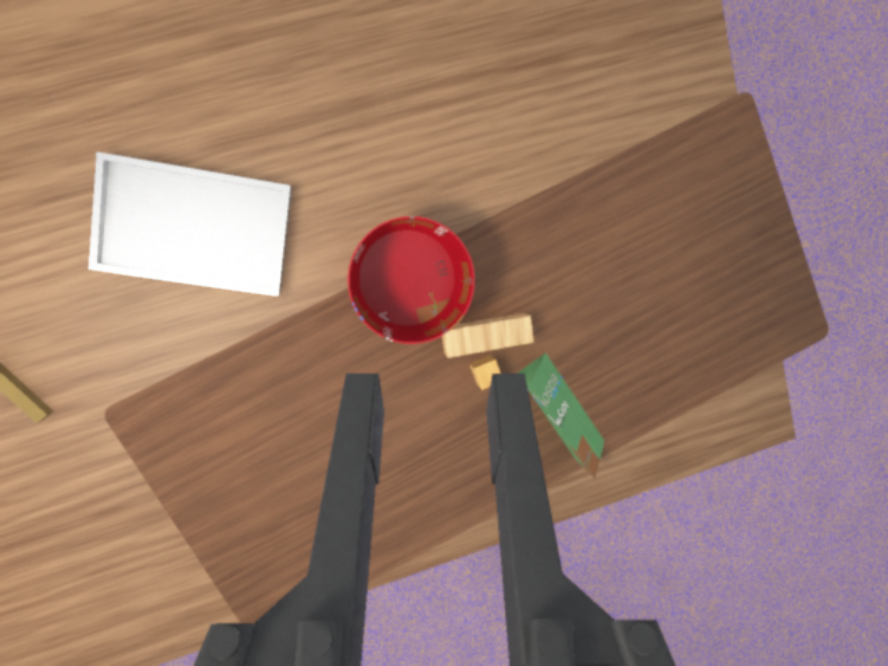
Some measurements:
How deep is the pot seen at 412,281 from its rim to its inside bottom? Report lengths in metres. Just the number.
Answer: 0.055
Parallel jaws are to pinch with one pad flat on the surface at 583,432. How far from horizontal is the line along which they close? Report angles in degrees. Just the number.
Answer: 39
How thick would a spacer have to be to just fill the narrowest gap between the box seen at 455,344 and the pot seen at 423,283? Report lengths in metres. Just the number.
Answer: 0.007
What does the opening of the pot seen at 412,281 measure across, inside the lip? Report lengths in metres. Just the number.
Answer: 0.098
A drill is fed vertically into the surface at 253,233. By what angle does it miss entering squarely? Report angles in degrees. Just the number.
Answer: 0
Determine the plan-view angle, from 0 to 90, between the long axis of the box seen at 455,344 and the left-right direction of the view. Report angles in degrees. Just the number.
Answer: 9
